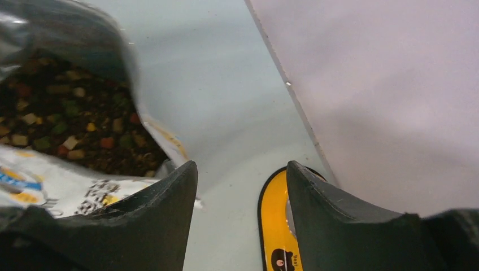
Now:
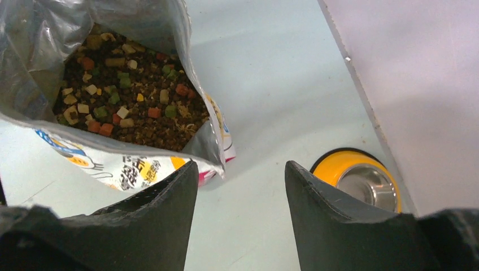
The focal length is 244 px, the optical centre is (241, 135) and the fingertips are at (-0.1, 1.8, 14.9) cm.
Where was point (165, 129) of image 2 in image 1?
[121, 160]
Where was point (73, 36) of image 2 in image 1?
[13, 58]
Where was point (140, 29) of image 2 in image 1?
[89, 57]
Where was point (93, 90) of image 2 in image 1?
[31, 119]
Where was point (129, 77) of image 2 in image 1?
[76, 105]
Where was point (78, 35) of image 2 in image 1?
[18, 57]
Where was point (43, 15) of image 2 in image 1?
out of view
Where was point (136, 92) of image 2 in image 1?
[86, 121]
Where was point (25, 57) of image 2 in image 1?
out of view
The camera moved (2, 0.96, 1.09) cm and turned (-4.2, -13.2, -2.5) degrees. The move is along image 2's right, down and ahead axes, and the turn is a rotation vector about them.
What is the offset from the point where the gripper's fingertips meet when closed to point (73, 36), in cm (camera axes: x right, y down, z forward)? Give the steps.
In image 1: (13, 58)
Lens distortion: small
Without the rotation = (13, 58) rotated by (4.2, 13.2, 2.5) degrees = (100, 44)
Shift in x = 100 - 73 = 27 px
Pixels from centre = 100 - 241 = -141 px
Depth = (focal length * move right - pixels from centre * move ahead) / shift = (244 * 2 - (-141) * 1.09) / 27 = (488 - (-153.69)) / 27 = 641.69 / 27 = 23.8 cm
Right of the camera: about -16.6 cm
Down from the camera: about -9.8 cm
From the fingertips = (right, down, depth) - fingertips = (-16.6, -9.8, 23.8) - (-0.1, 1.8, 14.9) = (-16.5, -11.6, 8.9) cm
Between the fingers? no
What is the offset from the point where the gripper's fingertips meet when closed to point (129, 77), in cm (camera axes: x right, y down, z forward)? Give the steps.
In image 1: (76, 105)
Lens distortion: small
Without the rotation = (76, 105) rotated by (4.2, 13.2, 2.5) degrees = (148, 86)
Shift in x = 148 - 129 = 19 px
Pixels from centre = 148 - 241 = -93 px
Depth = (focal length * move right - pixels from centre * move ahead) / shift = (244 * 2 - (-93) * 1.09) / 19 = (488 - (-101.37)) / 19 = 589.37 / 19 = 31.0 cm
Right of the camera: about -14.4 cm
Down from the camera: about -7.5 cm
From the fingertips = (right, down, depth) - fingertips = (-14.4, -7.5, 31.0) - (-0.1, 1.8, 14.9) = (-14.3, -9.3, 16.1) cm
Between the fingers? no
